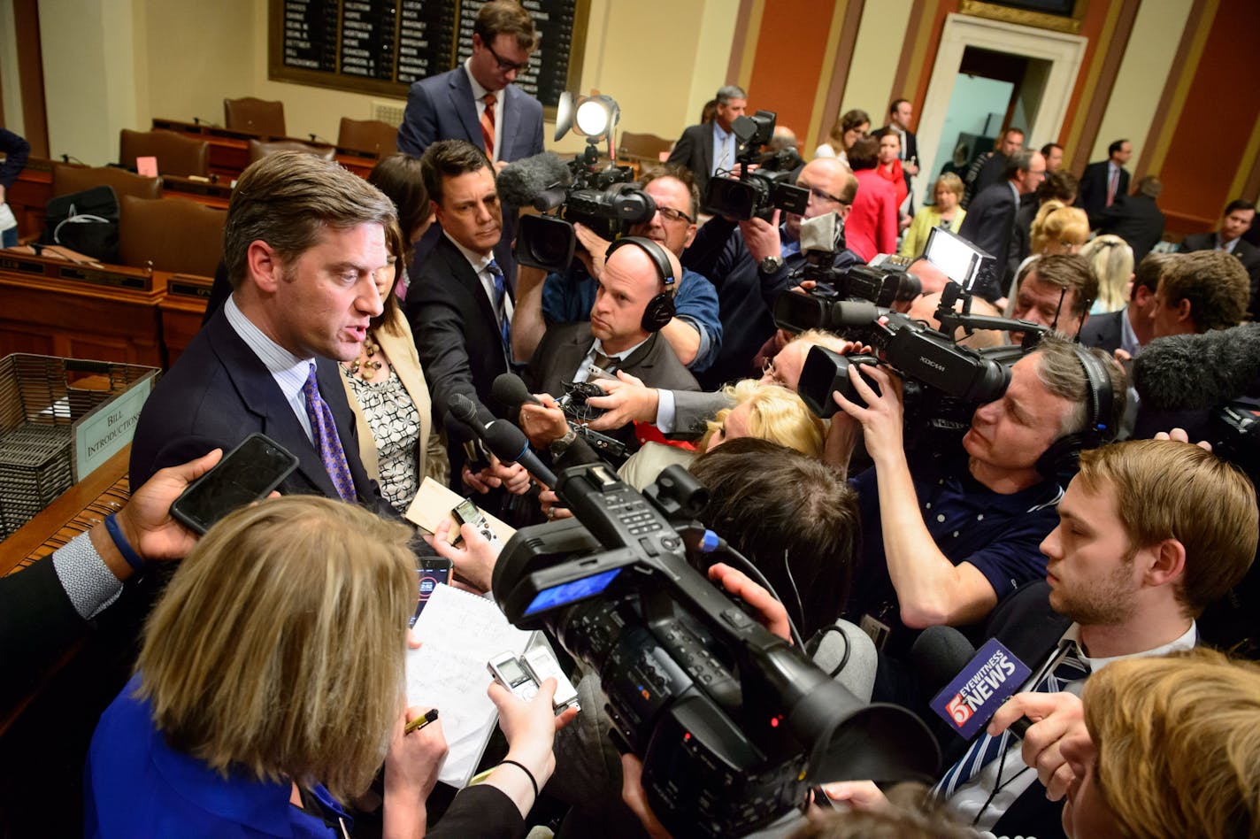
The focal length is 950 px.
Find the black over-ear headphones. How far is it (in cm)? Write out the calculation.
Position in the image: (1093, 419)
Edge pixels: (1052, 479), (1105, 362)
Apparent size = sqrt((1105 - 1052)^2 + (479 - 362)^2) = 128 px
True size: about 15.8 cm
Distance = focal length * true size / apparent size = 950 * 15.8 / 128 = 117.3 cm
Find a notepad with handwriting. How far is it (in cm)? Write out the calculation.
Position in the image: (460, 673)
Edge pixels: (457, 786), (460, 589)
Apparent size = sqrt((460 - 457)^2 + (786 - 589)^2) = 197 px
True size: about 22.6 cm
Distance = focal length * true size / apparent size = 950 * 22.6 / 197 = 109.0 cm
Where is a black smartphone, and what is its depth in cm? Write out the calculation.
Position in the image: (234, 481)
Edge pixels: (175, 519), (286, 449)
Apparent size = sqrt((286 - 175)^2 + (519 - 449)^2) = 131 px
True size: about 12.8 cm
Distance = focal length * true size / apparent size = 950 * 12.8 / 131 = 92.8 cm
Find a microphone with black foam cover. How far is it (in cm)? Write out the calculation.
Position in the image: (966, 678)
Edge pixels: (915, 642), (1031, 723)
Apparent size = sqrt((1031 - 915)^2 + (723 - 642)^2) = 141 px
True size: about 15.0 cm
Distance = focal length * true size / apparent size = 950 * 15.0 / 141 = 101.1 cm
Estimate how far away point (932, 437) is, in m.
1.28
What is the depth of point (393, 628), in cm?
80.2
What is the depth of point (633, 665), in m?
0.77
